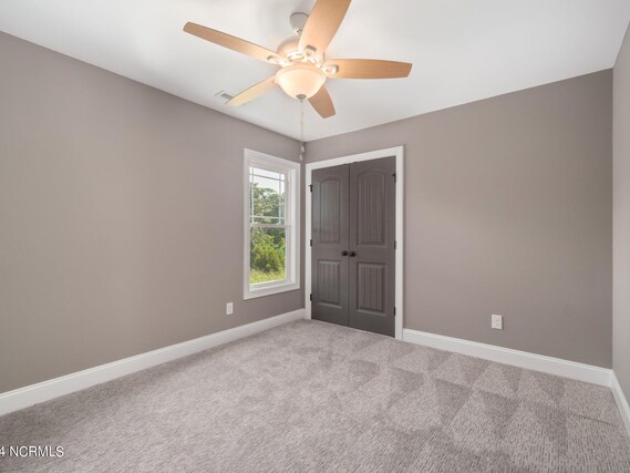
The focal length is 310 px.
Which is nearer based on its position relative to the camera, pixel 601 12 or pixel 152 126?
pixel 601 12

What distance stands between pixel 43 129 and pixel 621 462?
13.3ft

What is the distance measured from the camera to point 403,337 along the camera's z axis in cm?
341

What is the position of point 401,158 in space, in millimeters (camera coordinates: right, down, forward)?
(975, -874, 3458)

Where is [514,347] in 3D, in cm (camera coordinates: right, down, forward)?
(181, 101, 278)

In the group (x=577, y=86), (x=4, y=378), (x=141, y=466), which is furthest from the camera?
(x=577, y=86)

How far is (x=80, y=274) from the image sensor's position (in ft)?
7.75

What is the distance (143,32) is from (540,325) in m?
3.80

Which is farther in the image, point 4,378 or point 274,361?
point 274,361

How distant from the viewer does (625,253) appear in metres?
2.02

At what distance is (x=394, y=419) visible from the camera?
6.44ft

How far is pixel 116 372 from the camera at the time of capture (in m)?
2.52

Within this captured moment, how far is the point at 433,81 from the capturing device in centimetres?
261

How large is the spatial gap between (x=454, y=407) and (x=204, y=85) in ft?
10.6

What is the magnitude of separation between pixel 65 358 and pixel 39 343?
205 mm

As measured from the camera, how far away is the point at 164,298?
2870 mm

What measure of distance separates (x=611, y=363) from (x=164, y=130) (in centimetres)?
423

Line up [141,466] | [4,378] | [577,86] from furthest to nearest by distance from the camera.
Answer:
[577,86], [4,378], [141,466]

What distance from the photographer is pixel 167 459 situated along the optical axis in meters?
1.62

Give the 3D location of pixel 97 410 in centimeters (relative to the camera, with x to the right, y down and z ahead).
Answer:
(-144, 115, 206)

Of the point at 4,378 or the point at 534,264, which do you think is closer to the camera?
the point at 4,378

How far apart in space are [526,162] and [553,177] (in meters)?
0.25

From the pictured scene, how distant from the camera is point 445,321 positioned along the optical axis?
10.4 ft
